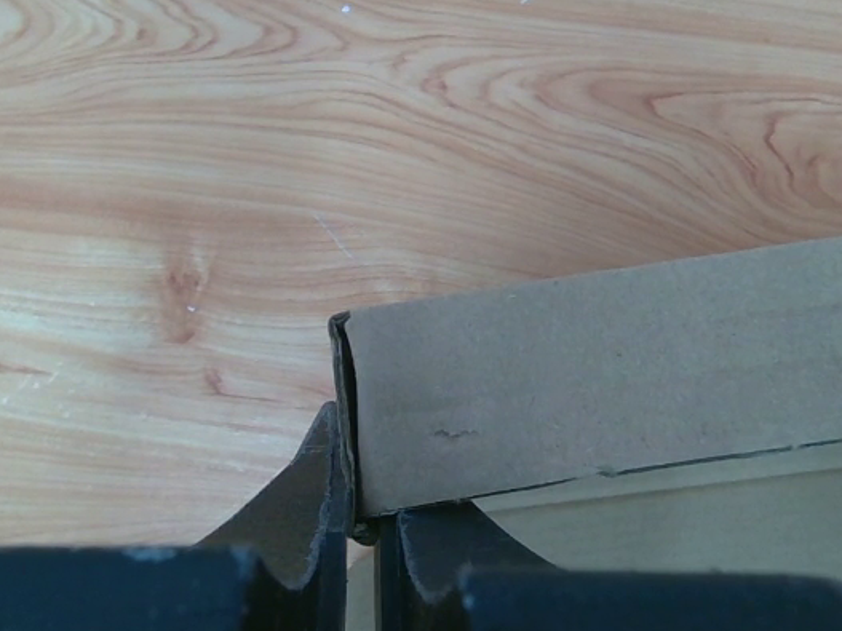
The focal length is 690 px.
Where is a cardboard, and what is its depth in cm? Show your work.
Pixel: (769, 349)
Edge pixels: (680, 260), (709, 458)
Apparent size = sqrt((709 - 680)^2 + (458 - 260)^2) = 200 px
Actual size ≈ 2.8 cm
Depth = focal length * actual size / apparent size = 690 * 2.8 / 200 = 9.7 cm
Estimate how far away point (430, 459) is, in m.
0.095
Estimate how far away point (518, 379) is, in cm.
9.6
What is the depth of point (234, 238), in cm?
23.7
